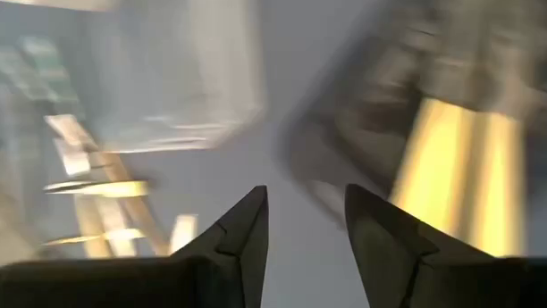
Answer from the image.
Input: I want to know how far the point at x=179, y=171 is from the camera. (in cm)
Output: approximately 34.7 centimetres
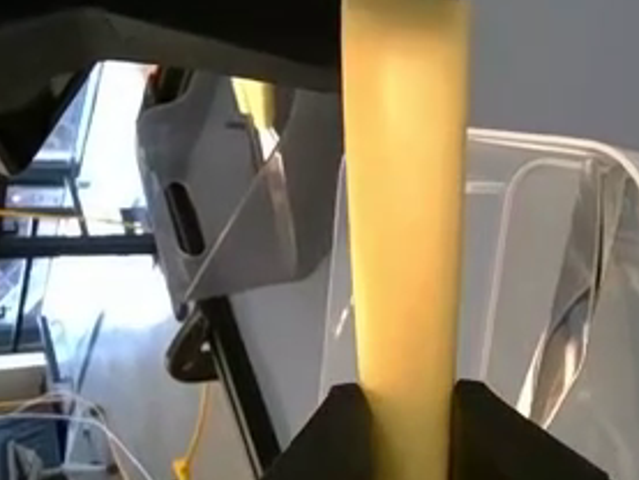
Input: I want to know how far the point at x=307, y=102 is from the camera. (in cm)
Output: approximately 32.8 centimetres
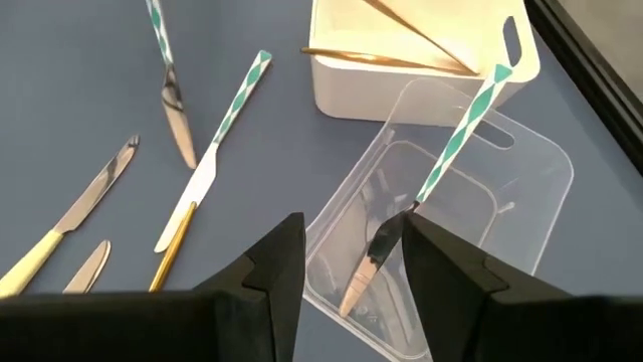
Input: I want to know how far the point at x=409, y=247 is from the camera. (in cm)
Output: approximately 9.5 centimetres
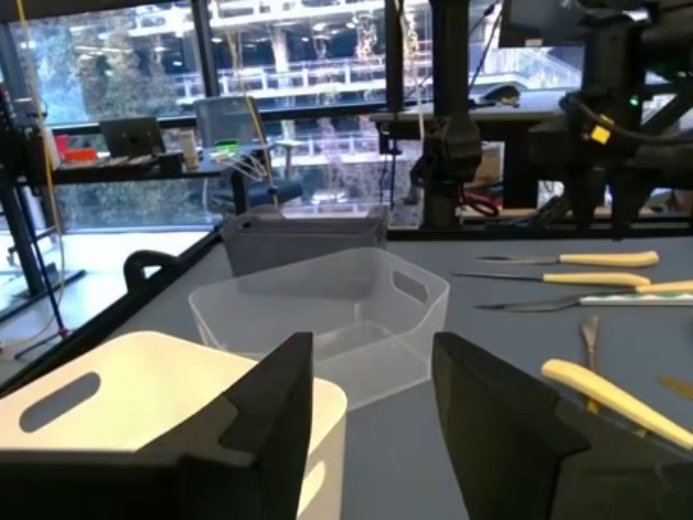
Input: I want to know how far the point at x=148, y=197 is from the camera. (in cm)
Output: approximately 357.8 centimetres
